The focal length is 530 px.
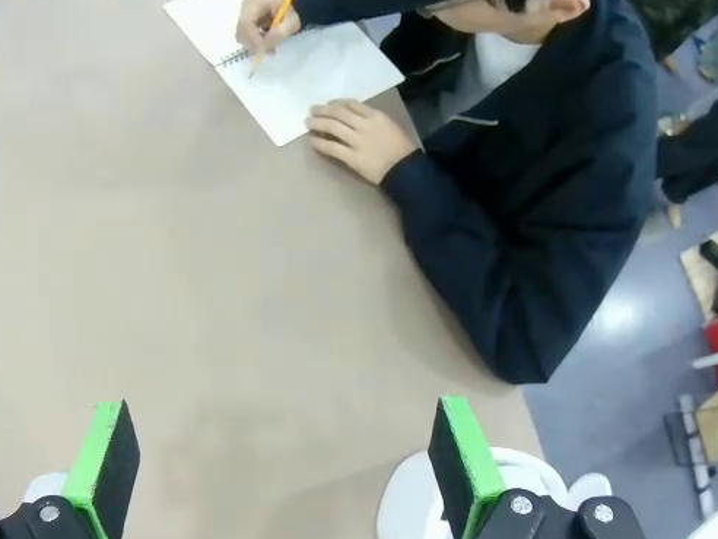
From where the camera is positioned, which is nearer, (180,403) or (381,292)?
(180,403)

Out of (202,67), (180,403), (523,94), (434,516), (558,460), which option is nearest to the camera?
(434,516)

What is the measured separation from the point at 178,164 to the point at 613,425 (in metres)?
1.61

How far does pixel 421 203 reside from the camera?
0.56 m

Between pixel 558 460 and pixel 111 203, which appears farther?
pixel 558 460

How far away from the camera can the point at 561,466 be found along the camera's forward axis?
1.50m

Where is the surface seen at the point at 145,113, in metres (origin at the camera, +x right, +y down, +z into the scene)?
(-0.250, -0.186, 0.572)

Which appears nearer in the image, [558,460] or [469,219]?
[469,219]

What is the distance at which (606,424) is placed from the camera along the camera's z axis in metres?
1.58

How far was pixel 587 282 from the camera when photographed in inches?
19.34

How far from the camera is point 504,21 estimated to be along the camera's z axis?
0.41 m

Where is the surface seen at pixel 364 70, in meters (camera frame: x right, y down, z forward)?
(0.009, -0.261, 0.664)

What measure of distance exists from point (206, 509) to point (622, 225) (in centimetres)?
48.6

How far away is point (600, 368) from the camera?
163.9 centimetres

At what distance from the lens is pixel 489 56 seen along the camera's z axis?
59.4cm

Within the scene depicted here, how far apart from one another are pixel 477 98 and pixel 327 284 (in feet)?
1.00

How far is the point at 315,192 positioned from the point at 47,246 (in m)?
0.30

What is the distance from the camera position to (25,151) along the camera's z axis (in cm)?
52.1

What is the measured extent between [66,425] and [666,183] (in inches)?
82.91

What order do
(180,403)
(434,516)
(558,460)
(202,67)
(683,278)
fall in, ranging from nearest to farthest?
(434,516), (180,403), (202,67), (558,460), (683,278)

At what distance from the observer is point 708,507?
1566 millimetres

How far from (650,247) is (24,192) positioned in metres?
2.04

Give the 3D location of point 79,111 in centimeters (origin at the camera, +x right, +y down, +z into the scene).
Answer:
(-33.1, -19.2, 55.3)
